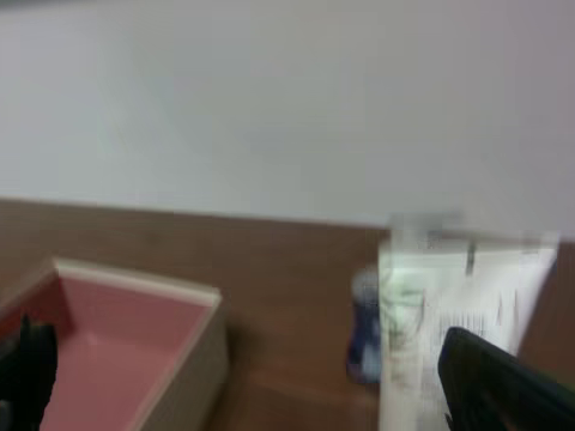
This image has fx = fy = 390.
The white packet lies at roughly 170 mm from the camera.
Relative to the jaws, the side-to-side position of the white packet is 94 mm to the right.
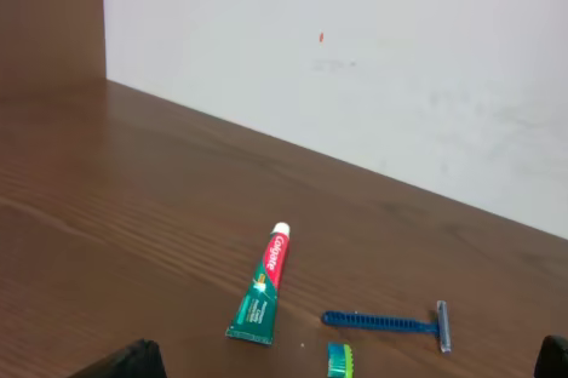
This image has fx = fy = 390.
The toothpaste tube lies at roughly 296 mm from the camera.
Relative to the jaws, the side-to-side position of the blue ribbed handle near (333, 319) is 6 mm to the left.
